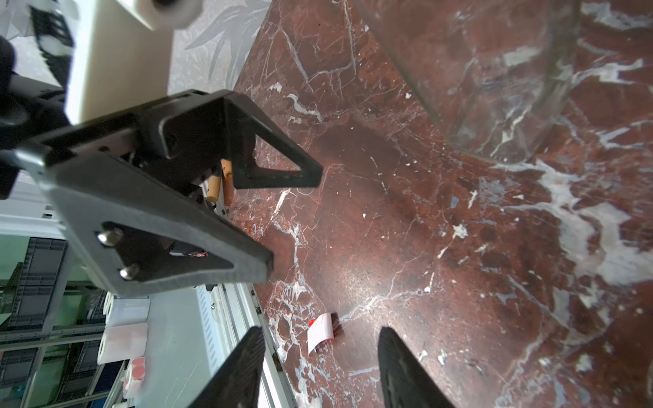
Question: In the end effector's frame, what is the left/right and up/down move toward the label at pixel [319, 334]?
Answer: left: 0.1 cm / down: 11.8 cm

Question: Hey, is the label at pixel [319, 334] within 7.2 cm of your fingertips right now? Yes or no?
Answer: no

